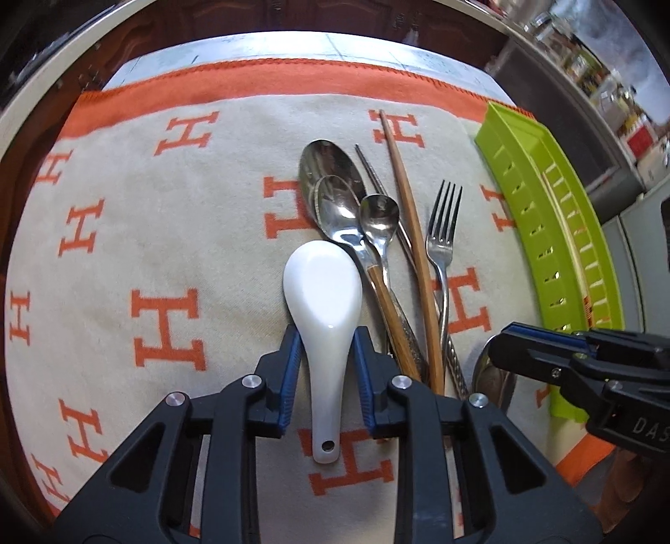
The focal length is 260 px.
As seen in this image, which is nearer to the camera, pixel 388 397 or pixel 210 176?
pixel 388 397

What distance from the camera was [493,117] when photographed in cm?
16.7

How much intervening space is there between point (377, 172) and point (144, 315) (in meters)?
0.17

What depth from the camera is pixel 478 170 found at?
18.6 cm

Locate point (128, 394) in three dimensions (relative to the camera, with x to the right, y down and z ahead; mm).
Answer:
(-109, 72, 95)

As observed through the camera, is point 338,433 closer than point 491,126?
Yes

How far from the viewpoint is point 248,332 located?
0.390 ft

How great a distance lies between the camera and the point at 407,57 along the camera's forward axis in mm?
265

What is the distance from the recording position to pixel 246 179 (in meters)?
0.15

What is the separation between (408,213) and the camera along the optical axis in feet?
0.50

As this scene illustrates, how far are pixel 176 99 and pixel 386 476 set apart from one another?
0.32 meters

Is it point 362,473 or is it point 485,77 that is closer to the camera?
point 362,473

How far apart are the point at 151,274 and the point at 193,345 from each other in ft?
0.16

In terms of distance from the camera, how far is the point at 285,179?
15.2 cm

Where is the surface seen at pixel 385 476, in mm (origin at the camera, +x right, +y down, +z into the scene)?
(31, 114, 101)

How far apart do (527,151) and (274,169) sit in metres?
0.29

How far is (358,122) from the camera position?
18.1cm

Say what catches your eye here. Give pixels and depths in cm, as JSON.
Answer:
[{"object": "white ceramic spoon", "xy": [325, 293], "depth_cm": 11.5}]
